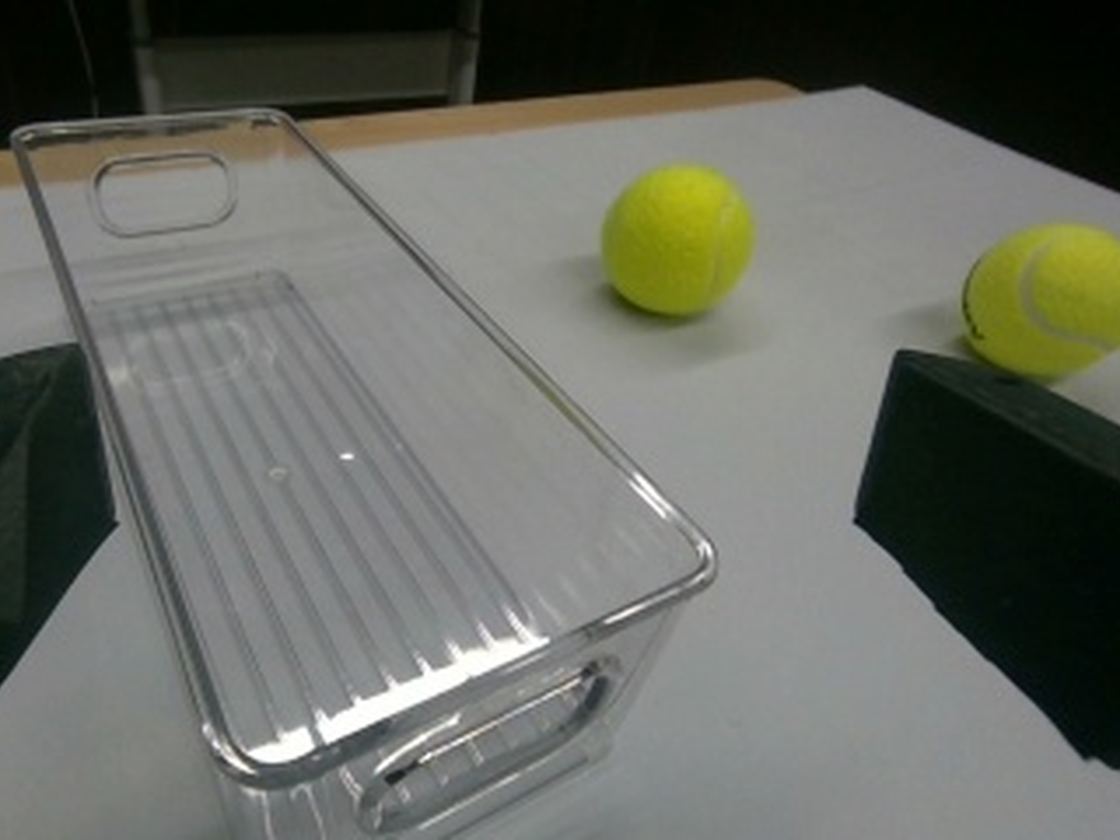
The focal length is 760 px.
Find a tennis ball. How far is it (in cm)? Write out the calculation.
Pixel: (1058, 288)
Endpoints: (1057, 225), (1057, 376)
Size in the image = 376 − 225 = 151 px
Physical size ≈ 6.4 cm
Depth = focal length × physical size ÷ size in the image = 760 × 6.4 ÷ 151 = 32.2 cm
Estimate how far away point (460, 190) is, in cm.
43.9
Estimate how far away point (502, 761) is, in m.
0.18
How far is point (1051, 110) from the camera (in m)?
0.94
